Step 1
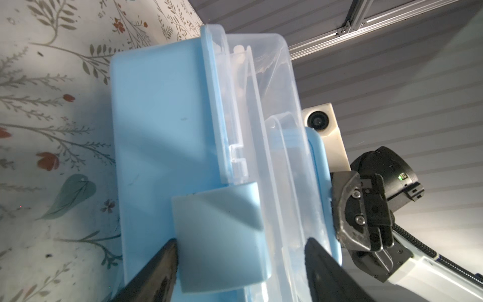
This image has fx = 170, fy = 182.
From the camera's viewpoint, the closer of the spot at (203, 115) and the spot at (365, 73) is the spot at (203, 115).
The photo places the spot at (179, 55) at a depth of 4 inches.
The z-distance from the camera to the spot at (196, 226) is 3 inches.
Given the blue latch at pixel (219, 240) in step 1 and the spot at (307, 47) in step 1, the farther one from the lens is the spot at (307, 47) in step 1.
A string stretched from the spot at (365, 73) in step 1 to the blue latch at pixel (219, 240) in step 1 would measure 30 inches.
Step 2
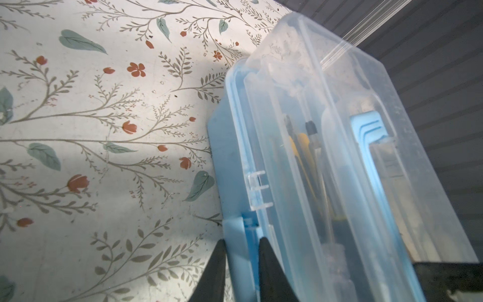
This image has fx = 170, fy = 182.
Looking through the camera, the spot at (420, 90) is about 19 inches away.
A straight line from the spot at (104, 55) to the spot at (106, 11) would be 2 inches long.
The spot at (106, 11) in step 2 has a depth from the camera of 7 inches.
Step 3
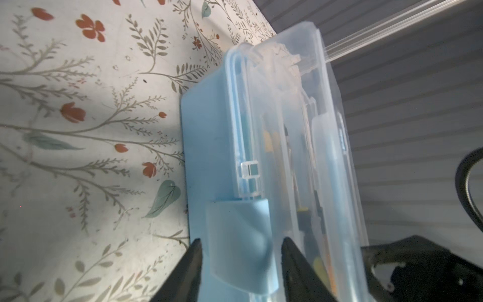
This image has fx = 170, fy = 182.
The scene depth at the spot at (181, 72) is 7 inches.
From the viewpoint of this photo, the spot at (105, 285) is 4 inches away.
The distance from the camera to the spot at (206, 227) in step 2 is 6 inches.
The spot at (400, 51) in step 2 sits 20 inches from the camera.
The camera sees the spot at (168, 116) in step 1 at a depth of 4 inches.
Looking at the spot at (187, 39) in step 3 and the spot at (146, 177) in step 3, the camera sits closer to the spot at (146, 177) in step 3.
